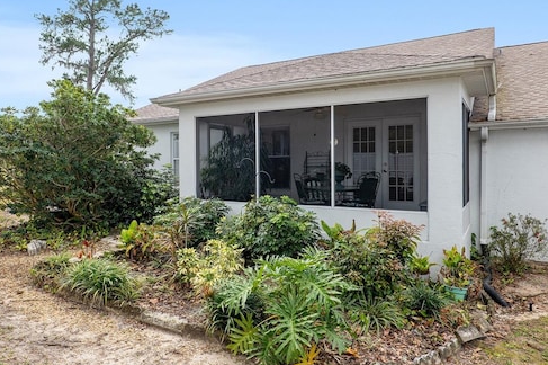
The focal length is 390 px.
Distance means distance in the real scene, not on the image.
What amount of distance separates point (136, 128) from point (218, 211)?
310cm

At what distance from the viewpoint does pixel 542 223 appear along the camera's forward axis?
7.51m

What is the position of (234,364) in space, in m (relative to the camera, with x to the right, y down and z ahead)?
(-0.36, 1.65, 3.63)

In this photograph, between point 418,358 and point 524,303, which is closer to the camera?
point 418,358

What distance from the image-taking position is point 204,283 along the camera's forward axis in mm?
4529

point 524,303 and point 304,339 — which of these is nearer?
point 304,339

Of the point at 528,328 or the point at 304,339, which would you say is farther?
the point at 528,328

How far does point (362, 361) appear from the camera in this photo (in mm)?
3685

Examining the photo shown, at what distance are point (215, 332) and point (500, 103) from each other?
24.3 ft

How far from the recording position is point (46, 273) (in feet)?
18.8

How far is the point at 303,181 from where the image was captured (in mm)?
8942

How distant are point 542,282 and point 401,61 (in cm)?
417

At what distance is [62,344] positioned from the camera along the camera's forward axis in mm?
3868

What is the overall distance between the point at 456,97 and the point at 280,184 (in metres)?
5.17

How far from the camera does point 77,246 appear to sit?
7644 mm

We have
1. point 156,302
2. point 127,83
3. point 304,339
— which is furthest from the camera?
point 127,83

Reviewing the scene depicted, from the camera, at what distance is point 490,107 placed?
26.2 feet

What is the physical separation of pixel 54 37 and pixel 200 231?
15952 mm

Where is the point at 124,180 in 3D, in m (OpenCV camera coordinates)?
(-3.59, -0.04, 9.19)

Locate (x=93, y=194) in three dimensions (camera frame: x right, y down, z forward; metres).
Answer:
(-3.95, 0.26, 8.36)

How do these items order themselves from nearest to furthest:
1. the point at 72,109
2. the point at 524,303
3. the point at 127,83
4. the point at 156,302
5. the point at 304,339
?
1. the point at 304,339
2. the point at 156,302
3. the point at 524,303
4. the point at 72,109
5. the point at 127,83

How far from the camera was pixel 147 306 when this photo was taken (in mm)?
4680

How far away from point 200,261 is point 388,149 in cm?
652
